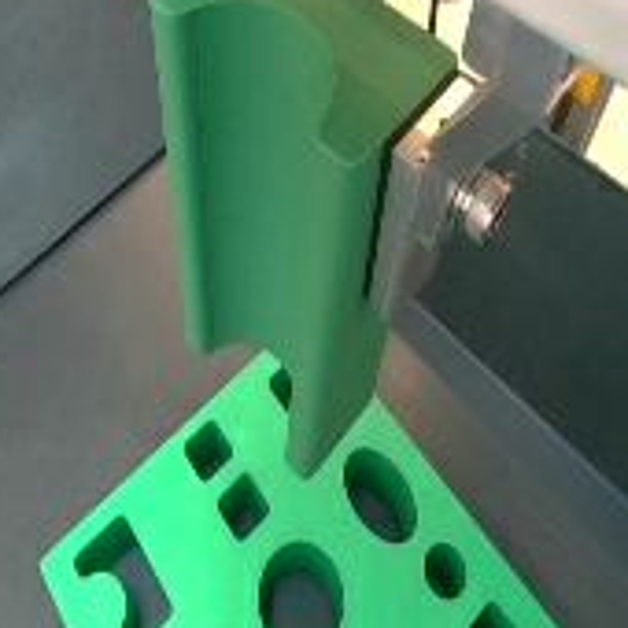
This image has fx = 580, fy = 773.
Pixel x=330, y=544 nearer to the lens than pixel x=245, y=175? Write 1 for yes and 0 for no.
0
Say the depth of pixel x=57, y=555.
Approx. 356 mm
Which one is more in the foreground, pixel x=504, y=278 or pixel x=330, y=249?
Pixel x=330, y=249
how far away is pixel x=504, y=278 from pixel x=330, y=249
Approx. 351 mm
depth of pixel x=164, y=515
Approx. 372 mm
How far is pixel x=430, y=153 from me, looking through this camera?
Approx. 108 mm
